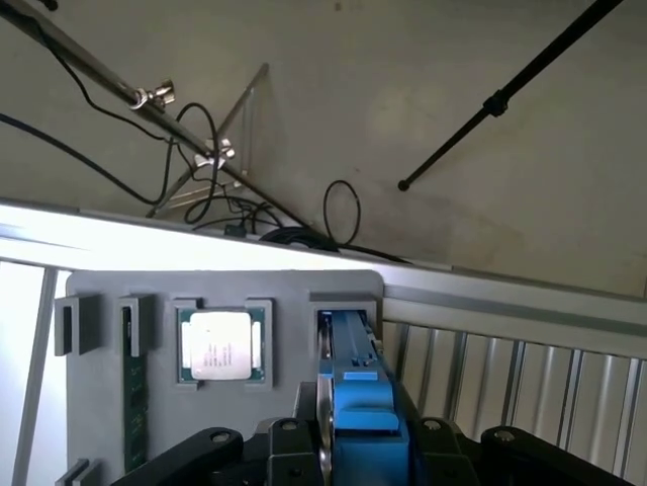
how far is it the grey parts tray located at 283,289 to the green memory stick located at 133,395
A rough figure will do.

116 millimetres

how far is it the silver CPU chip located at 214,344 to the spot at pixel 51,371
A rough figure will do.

121 millimetres

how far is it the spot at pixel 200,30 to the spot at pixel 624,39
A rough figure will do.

1204 millimetres

